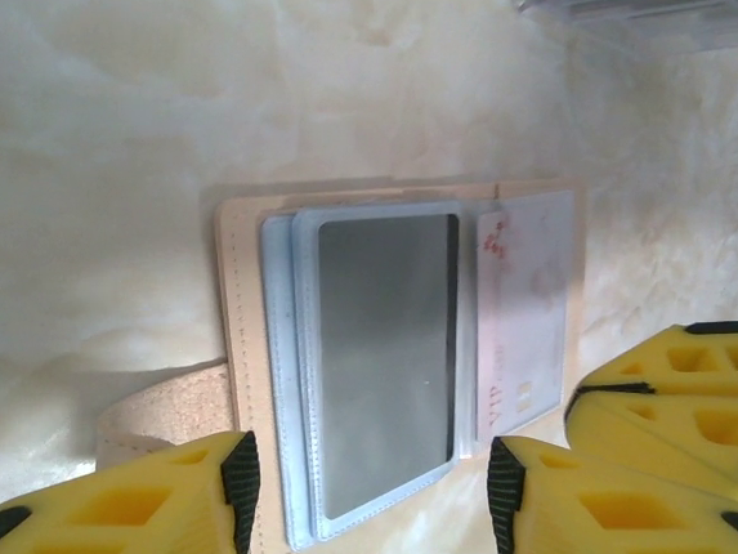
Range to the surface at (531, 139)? 196 mm
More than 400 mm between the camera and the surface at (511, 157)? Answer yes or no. No
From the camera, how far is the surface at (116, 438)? 113 mm
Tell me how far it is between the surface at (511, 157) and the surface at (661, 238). 144 mm
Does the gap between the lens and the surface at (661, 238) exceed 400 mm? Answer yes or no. No
